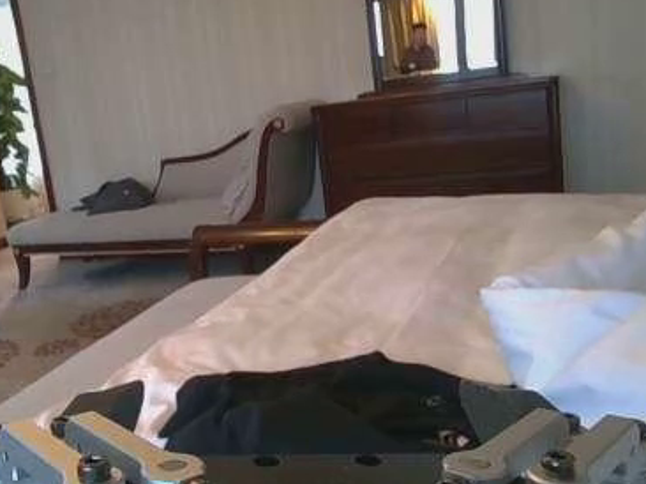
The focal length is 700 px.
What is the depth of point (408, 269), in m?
1.244
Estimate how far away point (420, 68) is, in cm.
350.5
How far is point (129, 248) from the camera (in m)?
3.578
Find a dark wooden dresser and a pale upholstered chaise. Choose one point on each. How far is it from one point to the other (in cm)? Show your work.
Dark wooden dresser: at (484, 136), depth ~ 307.7 cm
Pale upholstered chaise: at (253, 181), depth ~ 329.1 cm
Difference across the image ~ 104.1 cm
Depth difference = 329.1 - 307.7 = 21.4 cm
Total distance = sqrt(difference across the image**2 + depth difference**2) = sqrt(104.1**2 + 21.4**2) = 106.3 cm
